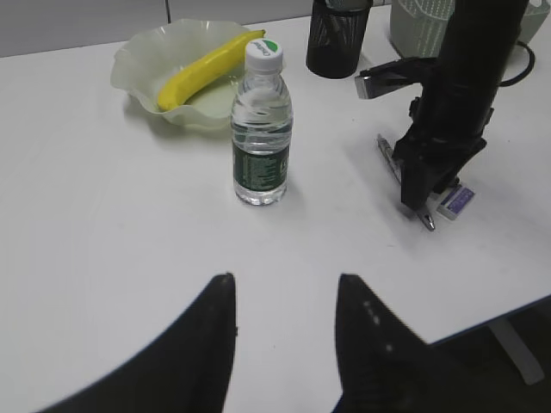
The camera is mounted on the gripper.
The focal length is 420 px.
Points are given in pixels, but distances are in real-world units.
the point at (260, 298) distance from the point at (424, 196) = 183 mm
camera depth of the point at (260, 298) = 381 mm
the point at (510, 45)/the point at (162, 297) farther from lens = the point at (162, 297)
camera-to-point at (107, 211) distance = 436 mm
